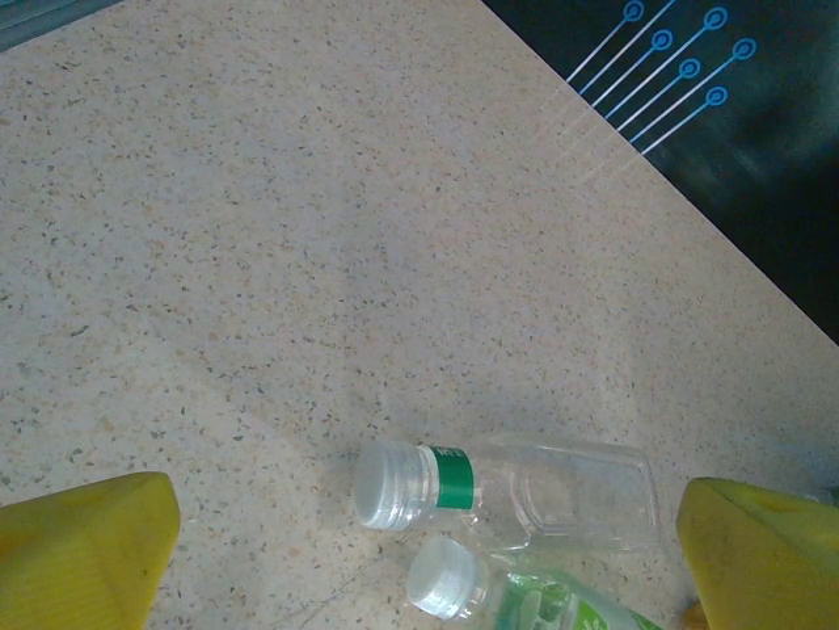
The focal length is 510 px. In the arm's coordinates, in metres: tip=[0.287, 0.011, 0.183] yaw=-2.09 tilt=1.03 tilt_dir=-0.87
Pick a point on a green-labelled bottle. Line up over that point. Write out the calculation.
Green-labelled bottle: at (538, 607)
Spot straight below the gripper: (236, 538)
Offset right in the picture ≈ 0.130 m
Offset up in the picture ≈ -0.027 m
Picture right, in the arm's axes = (cos(yaw), sin(yaw)) = (cos(-2.09), sin(-2.09)) = (-0.496, -0.868)
Picture up, in the arm's axes = (-sin(yaw), cos(yaw)) = (0.868, -0.496)
Move = offset right · picture right + offset up · picture up = 0.130 · (-0.496, -0.868) + (-0.027) · (0.868, -0.496) = (-0.088, -0.099) m
Goal = tip + move = (0.287, 0.011) + (-0.088, -0.099) = (0.199, -0.088) m
Distance to move = √((-0.088)² + (-0.099)²) = 0.132 m
Lined up to begin with (within 0.02 m)? 0.132 ≥ 0.02, so no
